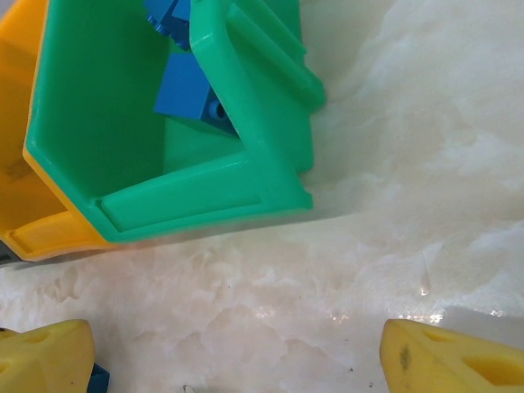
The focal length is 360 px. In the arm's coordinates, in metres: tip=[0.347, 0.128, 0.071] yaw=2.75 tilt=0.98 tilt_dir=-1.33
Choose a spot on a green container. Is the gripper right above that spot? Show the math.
Green container: pixel (136, 200)
Spot straight below the gripper: (340, 327)
Error right in the image ≈ -0.073 m
Error up in the image ≈ 0.056 m
Image right, in the arm's axes = (cos(yaw), sin(yaw)) = (cos(2.75), sin(2.75)) = (-0.924, 0.382)
Image up, in the arm's axes = (-sin(yaw), cos(yaw)) = (-0.382, -0.924)
Move = error right × image right + error up × image up = -0.073 × (-0.924, 0.382) + 0.056 × (-0.382, -0.924) = (0.046, -0.080) m
Target = tip + move = (0.347, 0.128) + (0.046, -0.080) = (0.393, 0.048) m
Length of the move = √(0.046² + (-0.080)²) = 0.092 m
Lined up (within 0.02 m)? 0.092 ≥ 0.02, so no
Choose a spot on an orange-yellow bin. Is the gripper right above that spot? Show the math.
Orange-yellow bin: pixel (40, 224)
Spot straight below the gripper: (340, 327)
Error right in the image ≈ -0.177 m
Error up in the image ≈ 0.061 m
Image right, in the arm's axes = (cos(yaw), sin(yaw)) = (cos(2.75), sin(2.75)) = (-0.924, 0.382)
Image up, in the arm's axes = (-sin(yaw), cos(yaw)) = (-0.382, -0.924)
Move = error right × image right + error up × image up = -0.177 × (-0.924, 0.382) + 0.061 × (-0.382, -0.924) = (0.140, -0.124) m
Target = tip + move = (0.347, 0.128) + (0.140, -0.124) = (0.487, 0.004) m
Length of the move = √(0.140² + (-0.124)²) = 0.187 m
Lined up (within 0.02 m)? 0.187 ≥ 0.02, so no
